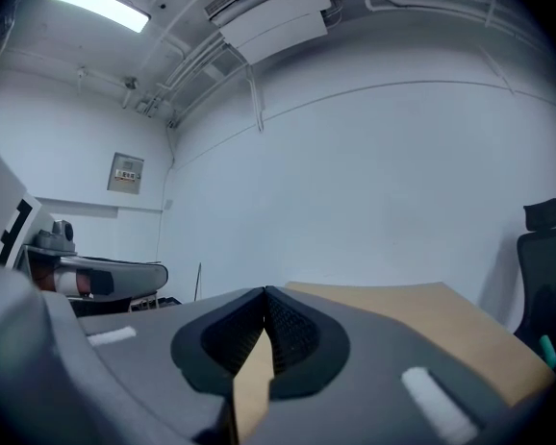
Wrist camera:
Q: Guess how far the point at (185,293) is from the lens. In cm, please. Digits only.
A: 151.9
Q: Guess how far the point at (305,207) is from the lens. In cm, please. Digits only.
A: 94.6
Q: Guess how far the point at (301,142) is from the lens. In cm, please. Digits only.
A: 96.6
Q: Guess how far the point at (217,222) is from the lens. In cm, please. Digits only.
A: 129.1
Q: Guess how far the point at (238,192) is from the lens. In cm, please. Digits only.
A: 119.8
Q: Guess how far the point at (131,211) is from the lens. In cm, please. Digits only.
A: 136.1
